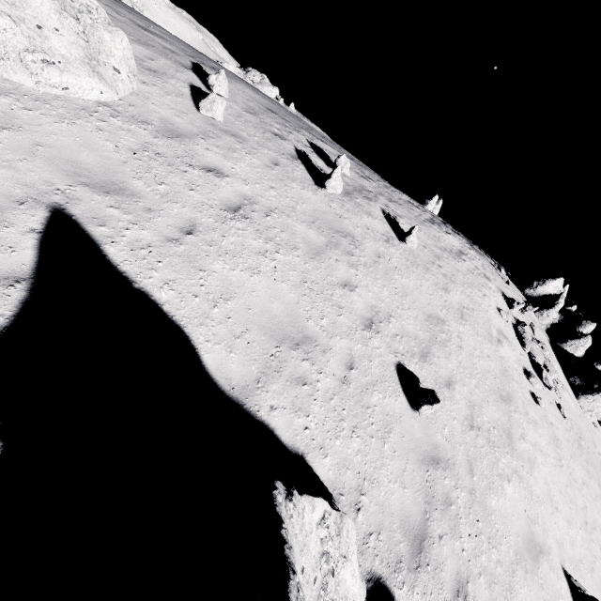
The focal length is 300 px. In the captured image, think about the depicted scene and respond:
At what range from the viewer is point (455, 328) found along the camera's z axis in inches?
408

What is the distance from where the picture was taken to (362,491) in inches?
197

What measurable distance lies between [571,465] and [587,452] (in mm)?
4324

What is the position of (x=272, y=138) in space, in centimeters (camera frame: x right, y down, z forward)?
(-89, -518, 960)

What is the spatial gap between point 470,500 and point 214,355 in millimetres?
6478

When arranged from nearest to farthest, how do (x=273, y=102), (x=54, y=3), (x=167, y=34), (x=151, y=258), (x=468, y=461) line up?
(x=151, y=258) → (x=54, y=3) → (x=468, y=461) → (x=167, y=34) → (x=273, y=102)

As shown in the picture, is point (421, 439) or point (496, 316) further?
point (496, 316)

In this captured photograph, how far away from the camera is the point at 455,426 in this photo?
7.61m

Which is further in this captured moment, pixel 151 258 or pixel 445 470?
pixel 445 470

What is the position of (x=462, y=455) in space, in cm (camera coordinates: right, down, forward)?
(388, 372, 720)

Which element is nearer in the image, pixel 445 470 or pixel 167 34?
pixel 445 470

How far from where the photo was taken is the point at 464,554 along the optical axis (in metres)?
5.75

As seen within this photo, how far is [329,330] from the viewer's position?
21.0 ft

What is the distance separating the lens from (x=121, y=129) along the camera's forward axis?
231 inches

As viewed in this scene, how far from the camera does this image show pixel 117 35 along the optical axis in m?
6.58

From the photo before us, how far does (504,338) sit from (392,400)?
10.1m

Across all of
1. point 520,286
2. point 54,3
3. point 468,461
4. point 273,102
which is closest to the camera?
point 54,3

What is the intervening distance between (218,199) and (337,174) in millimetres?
4286

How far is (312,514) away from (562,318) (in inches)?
1072

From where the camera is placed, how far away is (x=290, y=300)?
613cm

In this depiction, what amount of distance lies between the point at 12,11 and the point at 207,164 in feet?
11.8

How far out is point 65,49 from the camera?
545 cm

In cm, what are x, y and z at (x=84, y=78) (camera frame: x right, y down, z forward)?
(-397, -409, 554)
